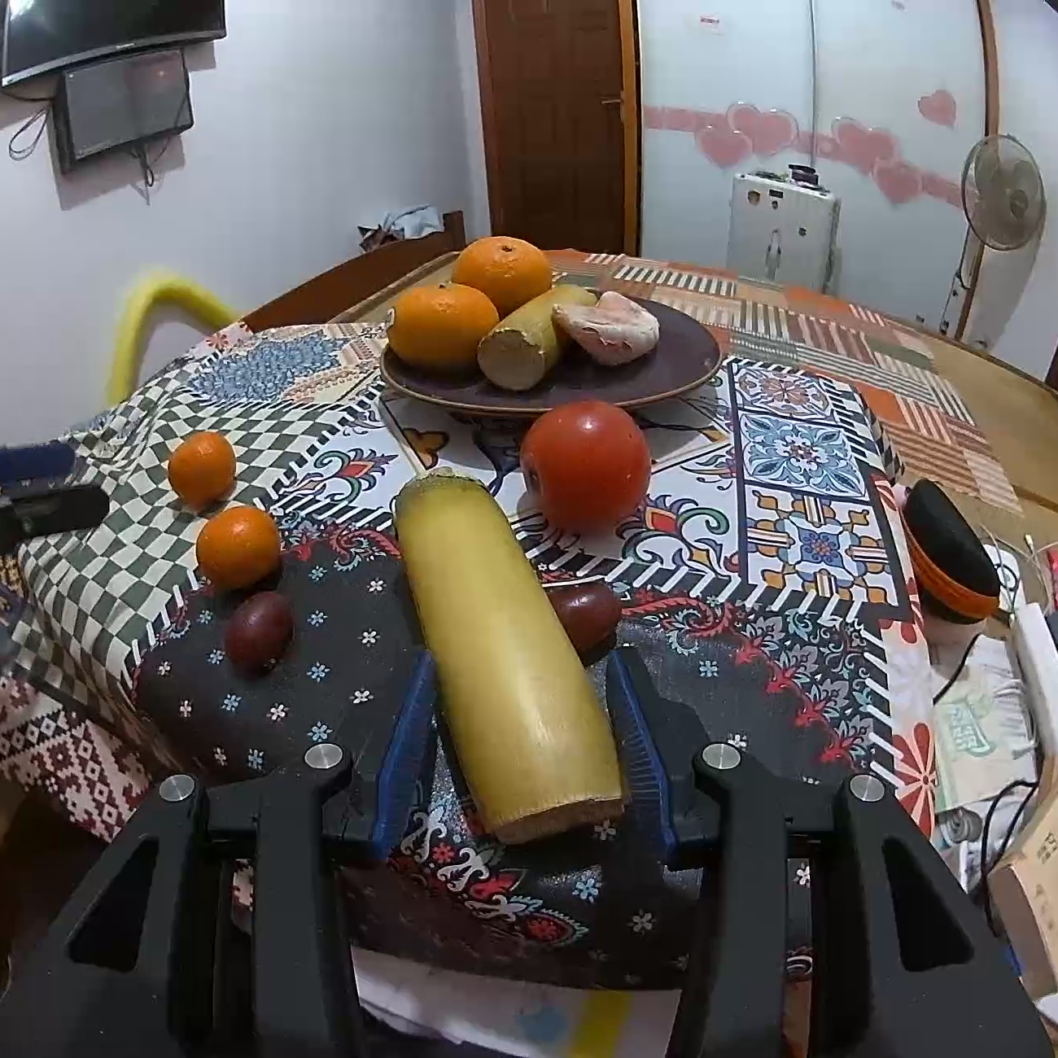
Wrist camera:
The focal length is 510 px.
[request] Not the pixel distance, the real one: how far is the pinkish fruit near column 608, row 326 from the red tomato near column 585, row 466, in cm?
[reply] 11.5cm
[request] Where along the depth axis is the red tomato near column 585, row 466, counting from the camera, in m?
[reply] 0.166m
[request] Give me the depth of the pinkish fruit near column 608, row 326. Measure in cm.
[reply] 23.9cm
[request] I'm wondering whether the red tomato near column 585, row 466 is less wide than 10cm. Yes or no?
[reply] yes
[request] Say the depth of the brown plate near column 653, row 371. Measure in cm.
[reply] 26.0cm
